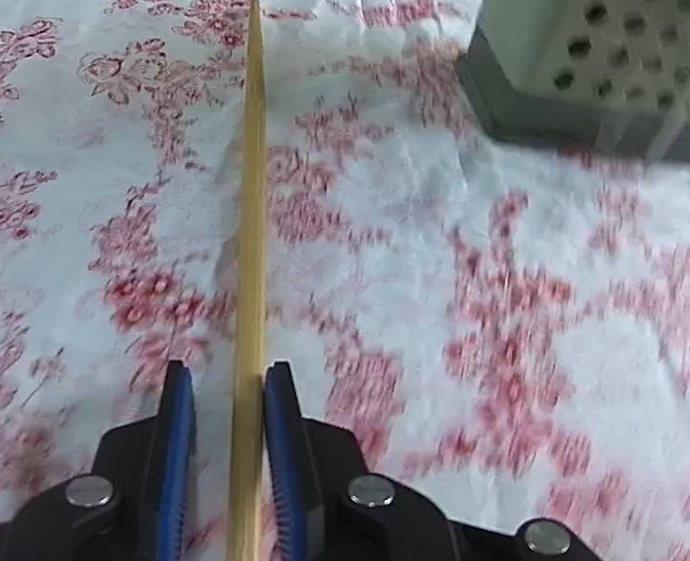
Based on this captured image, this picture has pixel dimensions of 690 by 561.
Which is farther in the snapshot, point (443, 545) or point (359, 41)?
point (359, 41)

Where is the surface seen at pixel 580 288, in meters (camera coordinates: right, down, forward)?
(0.073, 0.003, 0.168)

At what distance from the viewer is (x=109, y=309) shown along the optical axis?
132 millimetres

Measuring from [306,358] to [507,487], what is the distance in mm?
58

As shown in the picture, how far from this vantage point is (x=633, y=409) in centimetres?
14.7

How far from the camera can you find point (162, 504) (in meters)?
0.07

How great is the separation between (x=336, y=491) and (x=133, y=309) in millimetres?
76

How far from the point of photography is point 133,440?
8.6 cm

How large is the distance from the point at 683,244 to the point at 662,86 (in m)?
0.06

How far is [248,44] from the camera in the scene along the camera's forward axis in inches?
8.08

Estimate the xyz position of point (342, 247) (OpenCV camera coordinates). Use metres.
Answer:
(-0.001, -0.009, 0.158)

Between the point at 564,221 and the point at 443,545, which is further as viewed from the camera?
the point at 564,221

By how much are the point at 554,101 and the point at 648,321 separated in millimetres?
82

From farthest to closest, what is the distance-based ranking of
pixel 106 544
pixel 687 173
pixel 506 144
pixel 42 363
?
1. pixel 687 173
2. pixel 506 144
3. pixel 42 363
4. pixel 106 544

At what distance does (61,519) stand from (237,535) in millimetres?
50

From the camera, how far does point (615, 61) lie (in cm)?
17.7

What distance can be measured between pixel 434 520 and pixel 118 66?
0.598 feet

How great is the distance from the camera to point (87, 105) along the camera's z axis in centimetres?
17.2

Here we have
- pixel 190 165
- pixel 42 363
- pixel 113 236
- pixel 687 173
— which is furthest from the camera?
pixel 687 173

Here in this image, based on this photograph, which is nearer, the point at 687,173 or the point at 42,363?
the point at 42,363

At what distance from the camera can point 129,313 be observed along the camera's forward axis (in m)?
0.13

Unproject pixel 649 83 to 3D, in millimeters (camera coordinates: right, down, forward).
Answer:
(118, -69, 187)

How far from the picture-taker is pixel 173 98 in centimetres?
18.1
